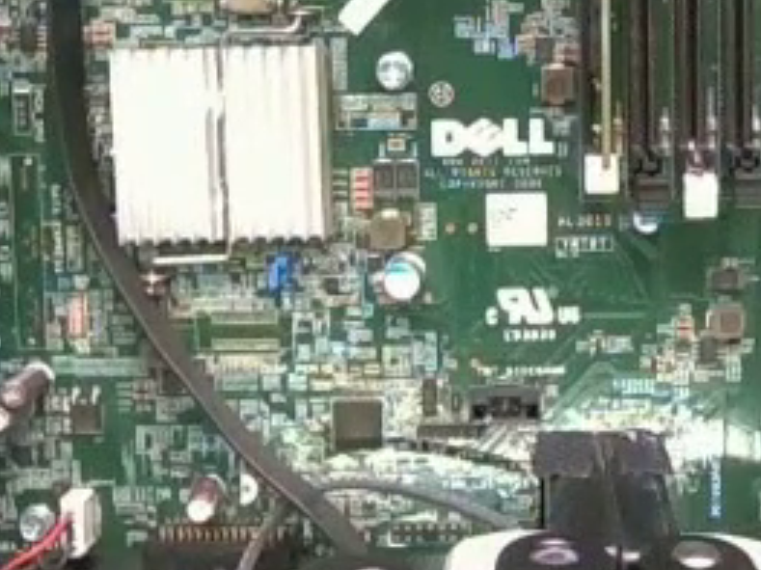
* **the silver heatsink at <215, 122> physical width:** 2 inches
* **depth reading for the silver heatsink at <215, 122>:** 9 inches
